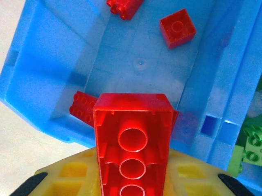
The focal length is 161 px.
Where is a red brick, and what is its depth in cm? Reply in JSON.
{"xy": [133, 139], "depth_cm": 6.8}
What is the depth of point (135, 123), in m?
0.064
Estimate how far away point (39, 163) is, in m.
0.231
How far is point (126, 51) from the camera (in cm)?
21.4
